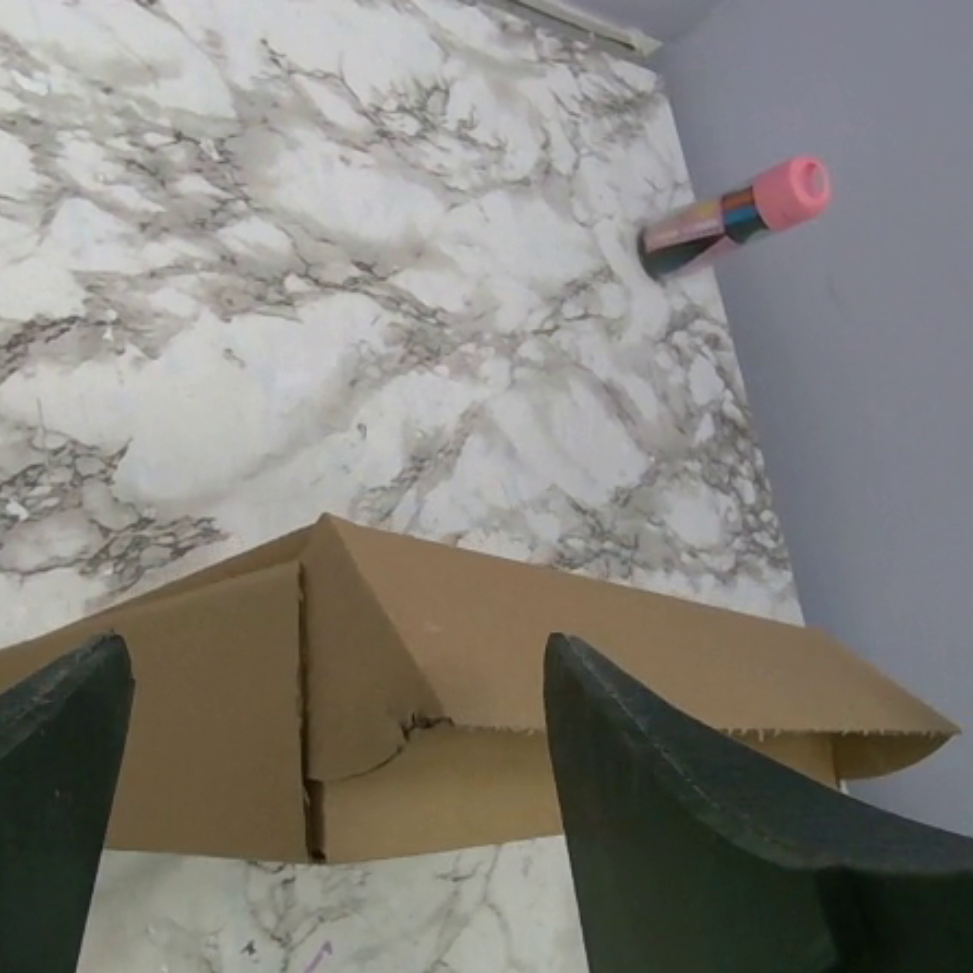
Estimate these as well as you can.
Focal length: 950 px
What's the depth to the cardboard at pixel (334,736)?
186 millimetres.
